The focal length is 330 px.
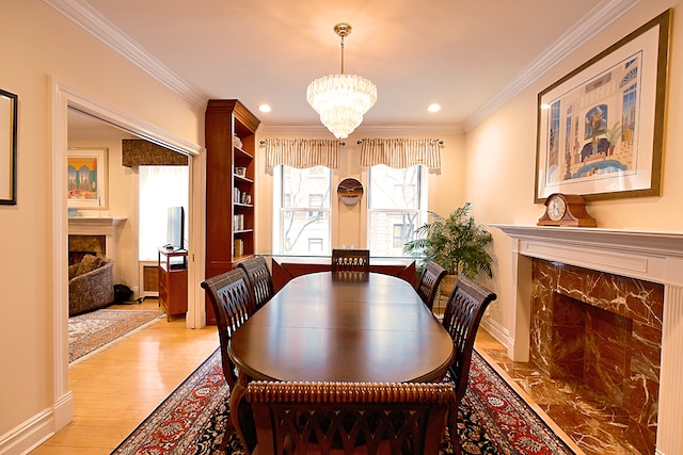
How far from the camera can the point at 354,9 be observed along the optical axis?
82.4 inches

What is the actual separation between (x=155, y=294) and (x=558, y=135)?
5.66 metres

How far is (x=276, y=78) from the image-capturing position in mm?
3207

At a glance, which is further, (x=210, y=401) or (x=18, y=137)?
(x=210, y=401)

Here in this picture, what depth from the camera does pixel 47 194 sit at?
196 cm

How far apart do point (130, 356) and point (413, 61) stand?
3.71 metres

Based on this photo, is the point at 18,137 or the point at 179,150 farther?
the point at 179,150

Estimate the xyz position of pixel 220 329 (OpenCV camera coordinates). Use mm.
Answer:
(-647, 547, 1772)

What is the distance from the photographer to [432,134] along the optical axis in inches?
188

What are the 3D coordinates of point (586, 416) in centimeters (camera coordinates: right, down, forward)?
(164, 126, 222)

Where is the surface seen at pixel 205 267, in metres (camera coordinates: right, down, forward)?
(-1.61, 0.48, 3.92)

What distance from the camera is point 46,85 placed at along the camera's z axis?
1927 mm

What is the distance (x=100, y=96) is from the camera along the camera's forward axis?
7.72ft

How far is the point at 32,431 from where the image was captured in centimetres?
188

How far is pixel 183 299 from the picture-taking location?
423 centimetres

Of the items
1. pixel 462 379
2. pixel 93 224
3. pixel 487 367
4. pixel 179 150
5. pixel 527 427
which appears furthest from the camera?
pixel 93 224

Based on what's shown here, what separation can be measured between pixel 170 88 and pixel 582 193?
3654 mm

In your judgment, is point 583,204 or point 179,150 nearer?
point 583,204

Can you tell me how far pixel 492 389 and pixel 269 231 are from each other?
11.4 ft

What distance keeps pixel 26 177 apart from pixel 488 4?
289cm

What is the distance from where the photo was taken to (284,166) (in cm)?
505

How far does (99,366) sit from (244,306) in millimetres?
1794

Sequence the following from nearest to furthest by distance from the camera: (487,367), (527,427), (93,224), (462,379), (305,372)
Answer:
(305,372)
(462,379)
(527,427)
(487,367)
(93,224)
